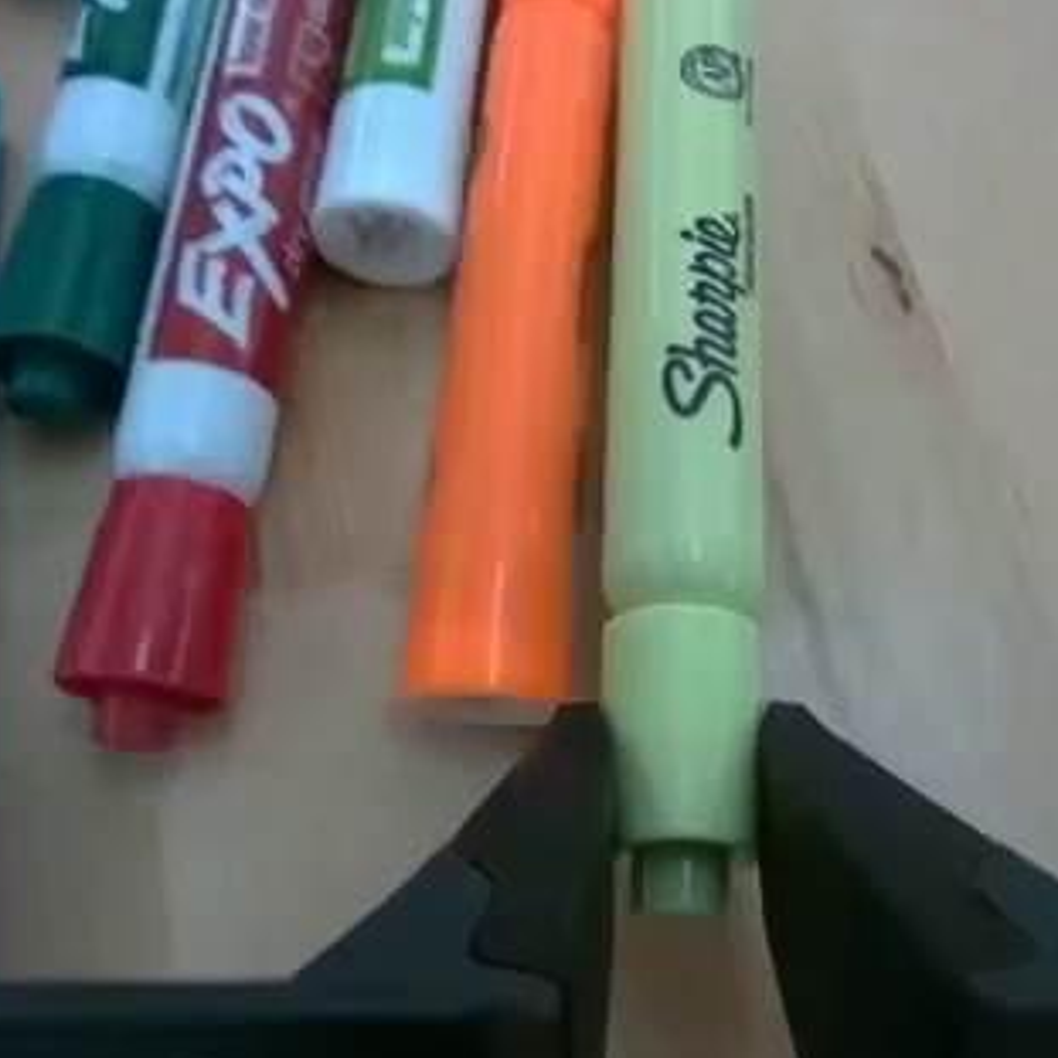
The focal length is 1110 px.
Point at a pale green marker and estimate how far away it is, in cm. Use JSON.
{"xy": [682, 416], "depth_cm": 11.3}
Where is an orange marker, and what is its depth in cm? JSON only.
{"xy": [529, 314], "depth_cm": 12.4}
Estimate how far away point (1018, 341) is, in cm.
14.8
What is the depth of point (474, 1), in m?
0.143
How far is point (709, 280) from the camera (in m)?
0.119
